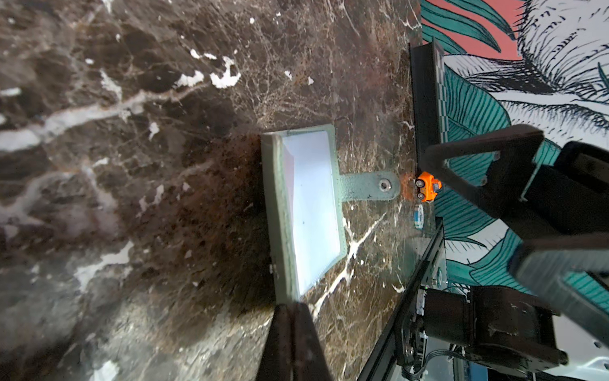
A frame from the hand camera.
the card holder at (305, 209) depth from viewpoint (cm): 18.0
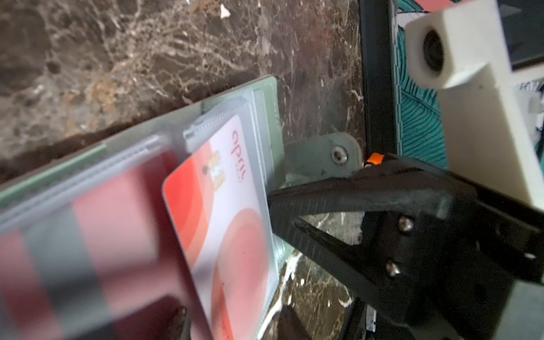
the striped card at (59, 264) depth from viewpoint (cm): 6.2
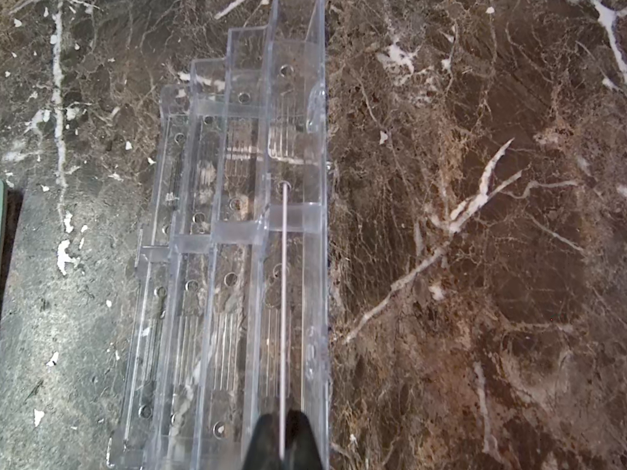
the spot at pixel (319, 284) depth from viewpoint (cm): 22.8
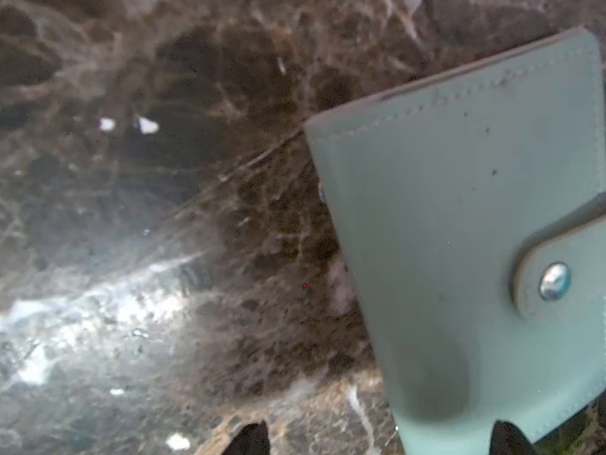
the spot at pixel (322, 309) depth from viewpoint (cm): 11.3
